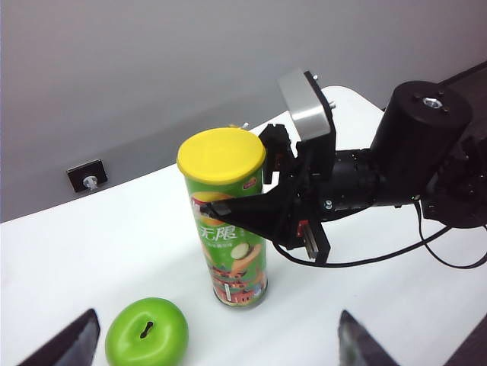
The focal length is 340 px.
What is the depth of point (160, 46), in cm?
77.6
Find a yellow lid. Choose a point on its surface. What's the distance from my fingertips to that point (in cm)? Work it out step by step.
Where the fingertips would meet: pixel (216, 322), depth ≈ 9.5 cm
Yellow lid: pixel (217, 156), depth ≈ 27.1 cm
Ahead = object depth − fingertip depth = 27.1 − 9.5 = 17.6 cm
Right of the fingertips ≈ -1.6 cm
Down from the fingertips ≈ -5.9 cm
Distance = √(ahead² + right² + down²) = √(17.6² + (-1.6)² + (-5.9)²) = 18.6 cm
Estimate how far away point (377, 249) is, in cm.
48.7
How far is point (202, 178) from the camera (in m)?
0.256
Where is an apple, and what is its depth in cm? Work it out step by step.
Position in the image: (148, 335)
Edges: (108, 331), (188, 331)
Size in the image = 188 − 108 = 80 px
Physical size ≈ 7.7 cm
Distance from the camera = focal length × physical size / size in the image = 340 × 7.7 / 80 = 32.7 cm
